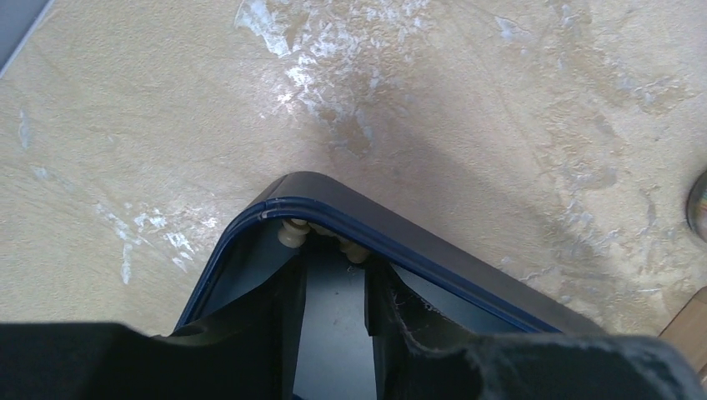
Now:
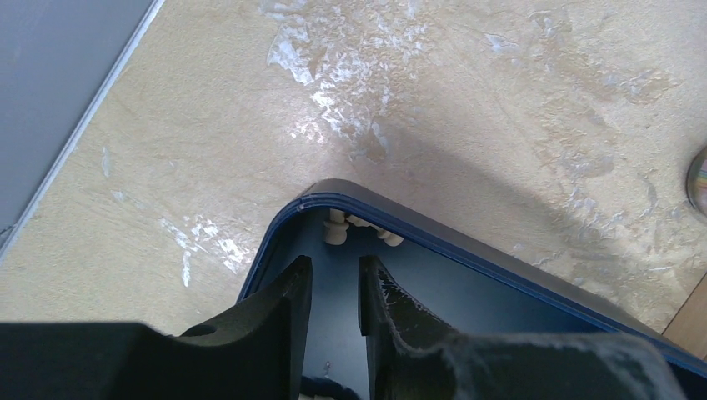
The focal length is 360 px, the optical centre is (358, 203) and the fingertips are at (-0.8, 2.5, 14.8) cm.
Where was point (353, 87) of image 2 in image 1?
[338, 65]
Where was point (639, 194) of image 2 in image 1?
[638, 211]
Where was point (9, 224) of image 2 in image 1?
out of view
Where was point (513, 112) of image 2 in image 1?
[517, 111]
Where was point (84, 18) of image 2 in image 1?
out of view
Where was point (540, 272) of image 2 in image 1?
[526, 289]
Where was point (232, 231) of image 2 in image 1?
[183, 223]
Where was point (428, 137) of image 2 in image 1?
[420, 132]
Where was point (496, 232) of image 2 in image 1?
[484, 242]
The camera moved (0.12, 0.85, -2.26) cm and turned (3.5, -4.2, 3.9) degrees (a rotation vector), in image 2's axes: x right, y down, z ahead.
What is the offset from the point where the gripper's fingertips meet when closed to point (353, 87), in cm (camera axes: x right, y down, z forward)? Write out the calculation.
Match in image 1: (338, 65)
Lens distortion: small
With the camera's turn undone = (338, 65) rotated by (-3.5, 4.2, -3.9) degrees = (356, 91)
Disparity in y = 91 - 87 = 4 px, too small to triangulate
Depth ≈ 16.4 cm
Right of the camera = (x - centre x) * depth / focal length = (353 - 358) * 16.4 / 360 = -0.2 cm
Down from the camera = (y - centre y) * depth / focal length = (87 - 203) * 16.4 / 360 = -5.3 cm
From the fingertips = (right, down, depth) - fingertips = (-0.2, -5.3, 16.4) - (-0.8, 2.5, 14.8) = (0.6, -7.8, 1.6) cm
Is that point where the fingertips would close? no
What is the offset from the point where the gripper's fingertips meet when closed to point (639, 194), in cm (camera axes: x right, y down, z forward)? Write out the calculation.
Match in image 1: (638, 211)
Lens distortion: small
With the camera's turn undone = (638, 211) rotated by (-3.5, 4.2, -3.9) degrees = (684, 213)
Disparity in x = 684 - 639 = 45 px
Pixels from centre = 684 - 358 = 326 px
Depth = (focal length * move right - pixels from centre * move ahead) / disparity = (360 * 0.12 - 326 * (-2.26)) / 45 = (43.2 - (-736.76)) / 45 = 779.96 / 45 = 17.3 cm
Right of the camera ≈ 13.7 cm
Down from the camera ≈ -0.4 cm
From the fingertips = (right, down, depth) - fingertips = (13.7, -0.4, 17.3) - (-0.8, 2.5, 14.8) = (14.5, -2.9, 2.5) cm
Is that point where the fingertips would close? no
